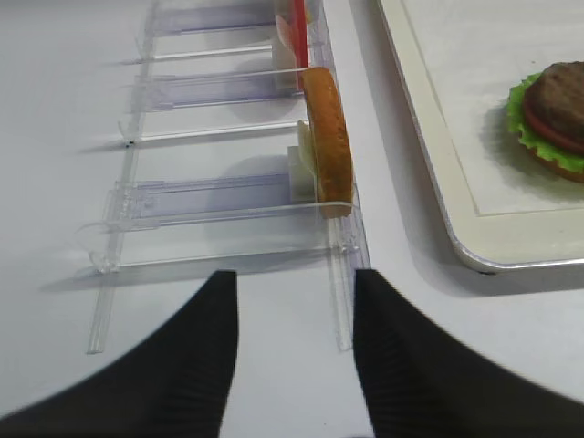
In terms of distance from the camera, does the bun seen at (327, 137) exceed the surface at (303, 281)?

no

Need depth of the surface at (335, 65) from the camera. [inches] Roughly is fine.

18 in

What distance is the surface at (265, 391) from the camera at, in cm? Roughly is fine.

29 cm

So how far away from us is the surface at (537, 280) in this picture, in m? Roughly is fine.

0.32 m

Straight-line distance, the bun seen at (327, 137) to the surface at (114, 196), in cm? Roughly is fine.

21 cm

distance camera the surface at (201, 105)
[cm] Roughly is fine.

44 cm

